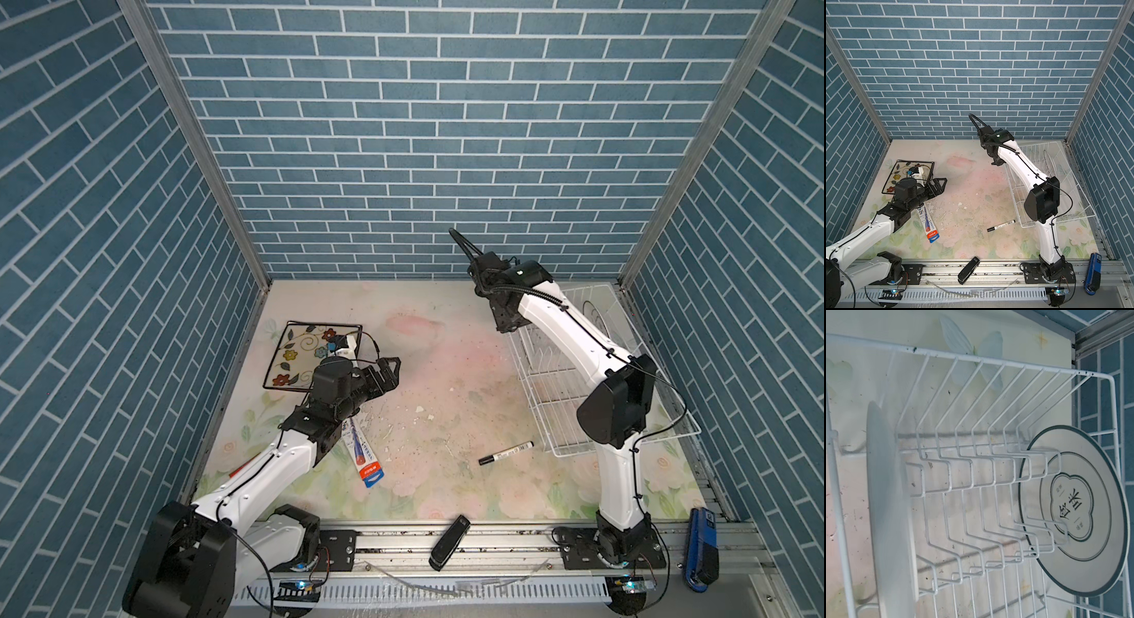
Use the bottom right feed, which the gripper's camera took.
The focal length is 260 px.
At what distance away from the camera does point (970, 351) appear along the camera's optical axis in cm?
37.6

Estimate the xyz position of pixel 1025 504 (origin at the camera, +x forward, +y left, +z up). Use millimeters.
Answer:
(401, -65, -58)

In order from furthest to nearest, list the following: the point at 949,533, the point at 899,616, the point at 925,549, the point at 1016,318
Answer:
the point at 1016,318
the point at 949,533
the point at 925,549
the point at 899,616

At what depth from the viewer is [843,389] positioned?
0.877 feet

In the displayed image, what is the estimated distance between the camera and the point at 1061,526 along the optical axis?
1.117 ft

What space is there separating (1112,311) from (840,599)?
0.587 meters

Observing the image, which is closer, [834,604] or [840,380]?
[834,604]

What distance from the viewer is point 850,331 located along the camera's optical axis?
278 millimetres

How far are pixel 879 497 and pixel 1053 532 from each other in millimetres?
279

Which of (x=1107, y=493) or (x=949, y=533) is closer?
(x=1107, y=493)

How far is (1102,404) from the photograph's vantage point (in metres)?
0.552

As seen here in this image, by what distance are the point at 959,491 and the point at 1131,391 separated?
0.366 metres

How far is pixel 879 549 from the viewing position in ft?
0.365

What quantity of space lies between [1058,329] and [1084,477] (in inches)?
12.88

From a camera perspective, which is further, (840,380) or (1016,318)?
(1016,318)

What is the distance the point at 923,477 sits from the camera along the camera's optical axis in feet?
1.007

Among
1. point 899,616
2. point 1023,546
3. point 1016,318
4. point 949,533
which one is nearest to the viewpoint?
point 899,616

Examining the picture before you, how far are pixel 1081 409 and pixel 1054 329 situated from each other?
15.7 centimetres

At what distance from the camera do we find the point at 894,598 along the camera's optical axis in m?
0.122

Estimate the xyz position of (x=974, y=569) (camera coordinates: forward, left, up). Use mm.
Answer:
(346, 9, -133)

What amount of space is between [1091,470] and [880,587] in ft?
0.802

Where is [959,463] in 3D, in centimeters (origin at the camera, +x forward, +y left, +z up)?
(34.9, 2.8, -0.1)

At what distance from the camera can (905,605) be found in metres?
0.136
